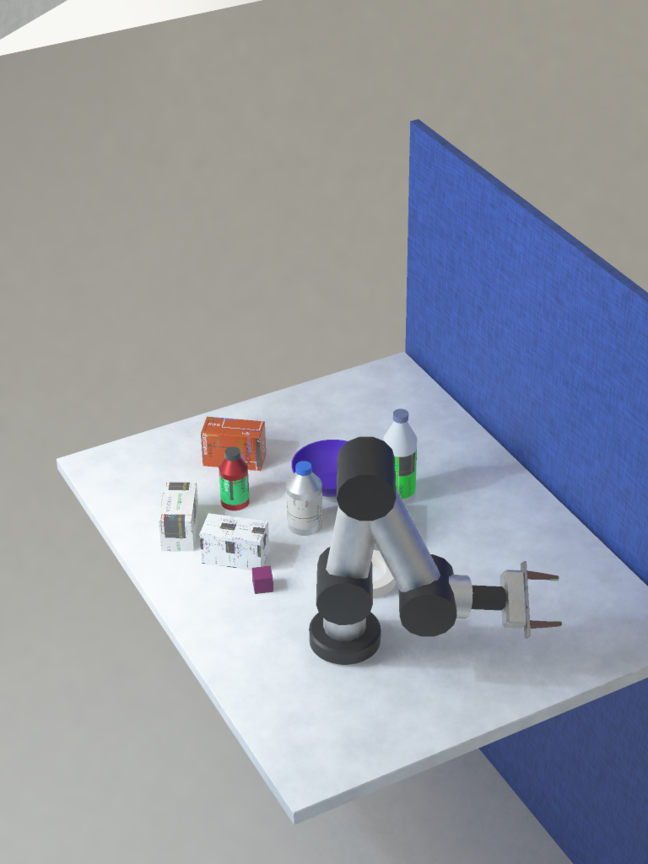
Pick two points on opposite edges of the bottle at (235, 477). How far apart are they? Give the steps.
Actual size ≈ 5.4 cm
Edge pixels: (220, 479), (247, 477)
Size in pixels = √((247 − 220)² + (479 − 477)²) = 27 px
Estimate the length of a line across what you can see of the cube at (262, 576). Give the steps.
Actual size ≈ 4.7 cm
Edge pixels: (261, 567), (264, 592)
Size in pixels = √((264 − 261)² + (592 − 567)²) = 25 px
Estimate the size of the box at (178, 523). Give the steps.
Actual size ≈ 13.5 cm
Edge pixels: (178, 483), (178, 550)
Size in pixels = 550 − 483 = 67 px
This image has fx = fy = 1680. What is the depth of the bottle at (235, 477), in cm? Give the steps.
Depth = focal length × actual size / size in pixels = 1680 × 5.4 / 27 = 336.0 cm
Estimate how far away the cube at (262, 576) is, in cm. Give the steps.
Depth = focal length × actual size / size in pixels = 1680 × 4.7 / 25 = 315.8 cm
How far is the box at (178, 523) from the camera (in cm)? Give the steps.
Depth = focal length × actual size / size in pixels = 1680 × 13.5 / 67 = 338.5 cm
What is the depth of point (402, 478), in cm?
327.9
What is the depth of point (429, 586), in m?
2.837
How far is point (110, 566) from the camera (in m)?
4.602
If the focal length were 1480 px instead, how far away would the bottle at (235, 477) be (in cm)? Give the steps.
Depth = focal length × actual size / size in pixels = 1480 × 5.4 / 27 = 296.0 cm
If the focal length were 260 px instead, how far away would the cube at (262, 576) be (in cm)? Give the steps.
Depth = focal length × actual size / size in pixels = 260 × 4.7 / 25 = 48.9 cm
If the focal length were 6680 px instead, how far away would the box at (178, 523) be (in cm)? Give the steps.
Depth = focal length × actual size / size in pixels = 6680 × 13.5 / 67 = 1346.0 cm
